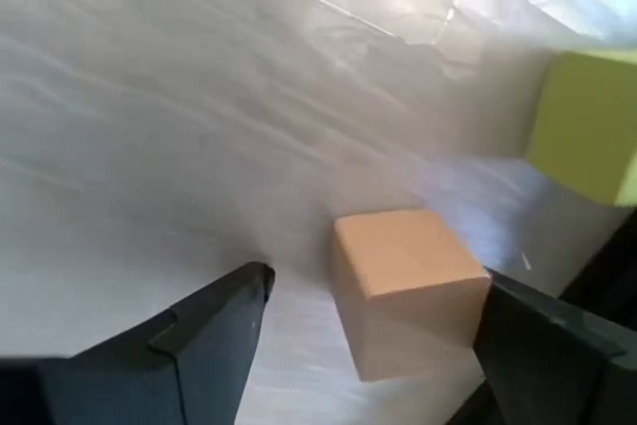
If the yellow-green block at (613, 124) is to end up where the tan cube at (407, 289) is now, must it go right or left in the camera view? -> Left
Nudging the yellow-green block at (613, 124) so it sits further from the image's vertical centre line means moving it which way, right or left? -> Right
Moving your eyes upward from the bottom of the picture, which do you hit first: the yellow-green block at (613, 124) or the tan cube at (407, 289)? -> The tan cube
